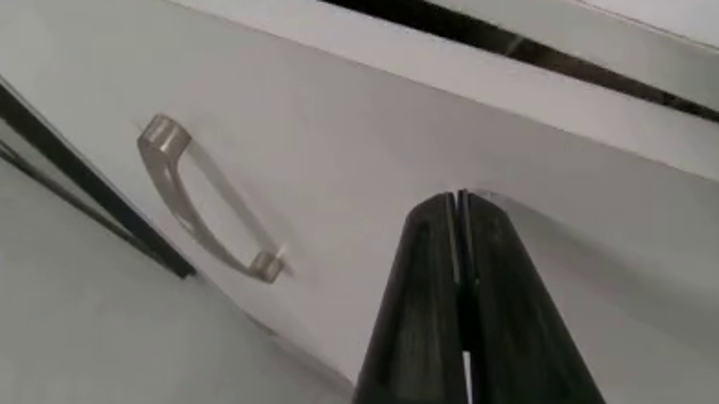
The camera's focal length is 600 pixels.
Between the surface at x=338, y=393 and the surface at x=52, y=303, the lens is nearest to the surface at x=338, y=393.
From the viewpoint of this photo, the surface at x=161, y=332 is 1.21m away.
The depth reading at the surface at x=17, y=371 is 1.24m.
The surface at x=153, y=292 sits 1.26m from the camera.
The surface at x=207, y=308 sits 1.22m from the camera.
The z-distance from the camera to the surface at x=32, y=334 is 1.27m.
